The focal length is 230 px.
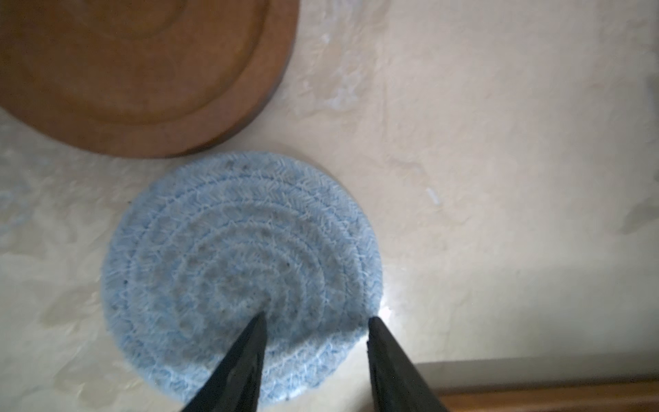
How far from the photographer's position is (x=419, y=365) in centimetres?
11.5

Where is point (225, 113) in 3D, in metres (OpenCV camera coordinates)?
(-0.030, -0.026, 0.077)

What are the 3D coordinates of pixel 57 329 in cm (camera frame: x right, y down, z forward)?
(-10.2, 4.8, 9.0)

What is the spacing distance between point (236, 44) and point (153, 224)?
6.4 centimetres

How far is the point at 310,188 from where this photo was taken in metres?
0.087

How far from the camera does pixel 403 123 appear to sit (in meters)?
0.094

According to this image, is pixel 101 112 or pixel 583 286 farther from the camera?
pixel 583 286

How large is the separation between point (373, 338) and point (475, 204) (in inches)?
2.82

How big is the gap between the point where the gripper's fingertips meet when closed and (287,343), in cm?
1.2

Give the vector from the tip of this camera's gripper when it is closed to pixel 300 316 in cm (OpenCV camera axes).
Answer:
(-0.6, -0.6, 0.0)

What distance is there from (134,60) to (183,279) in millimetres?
71

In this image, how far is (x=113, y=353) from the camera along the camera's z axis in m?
0.095

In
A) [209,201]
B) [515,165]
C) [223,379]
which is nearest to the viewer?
[223,379]

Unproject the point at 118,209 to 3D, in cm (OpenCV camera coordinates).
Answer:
(-7.4, 0.4, 8.6)

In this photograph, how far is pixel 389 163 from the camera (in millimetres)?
96

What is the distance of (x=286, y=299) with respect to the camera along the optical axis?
0.092m

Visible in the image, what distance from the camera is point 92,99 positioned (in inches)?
2.83

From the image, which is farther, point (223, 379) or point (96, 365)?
point (96, 365)

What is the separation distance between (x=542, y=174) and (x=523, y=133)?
0.022 m

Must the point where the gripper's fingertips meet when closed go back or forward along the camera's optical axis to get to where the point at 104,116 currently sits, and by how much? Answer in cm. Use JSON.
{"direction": "back", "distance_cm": 2.1}

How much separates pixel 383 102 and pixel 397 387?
9.0cm

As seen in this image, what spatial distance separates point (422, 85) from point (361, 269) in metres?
0.073

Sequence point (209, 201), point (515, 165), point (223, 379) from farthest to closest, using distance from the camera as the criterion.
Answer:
point (515, 165) → point (209, 201) → point (223, 379)

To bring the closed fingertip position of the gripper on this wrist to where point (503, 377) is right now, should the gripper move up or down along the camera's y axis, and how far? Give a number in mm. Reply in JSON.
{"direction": "down", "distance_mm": 38}

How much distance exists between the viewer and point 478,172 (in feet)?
0.334

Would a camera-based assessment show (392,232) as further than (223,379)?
Yes

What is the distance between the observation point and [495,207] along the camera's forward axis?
0.106 meters
